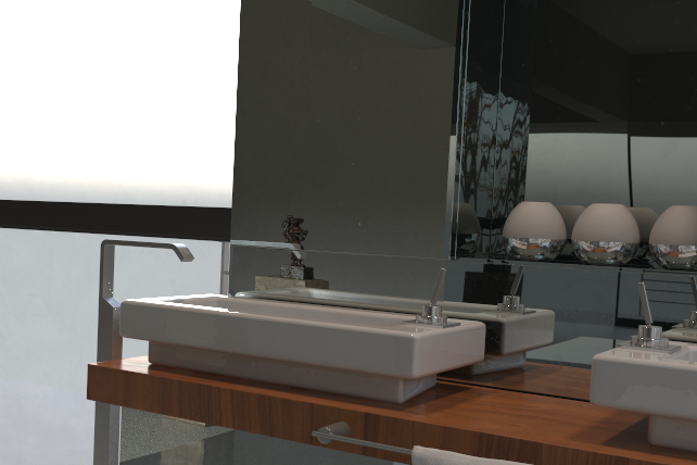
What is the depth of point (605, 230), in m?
2.00
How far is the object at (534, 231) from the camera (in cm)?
215.4
